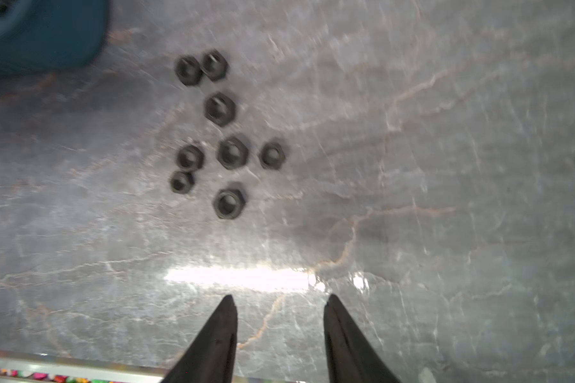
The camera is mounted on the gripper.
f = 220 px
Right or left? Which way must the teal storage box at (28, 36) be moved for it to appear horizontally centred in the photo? Right.
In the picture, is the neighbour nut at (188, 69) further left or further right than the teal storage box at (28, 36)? Right.
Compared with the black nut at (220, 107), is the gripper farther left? Nope.
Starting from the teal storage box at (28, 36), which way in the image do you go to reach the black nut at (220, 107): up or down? Down.
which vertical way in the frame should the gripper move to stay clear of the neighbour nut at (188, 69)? Down.
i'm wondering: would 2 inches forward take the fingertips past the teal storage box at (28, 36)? Nope.
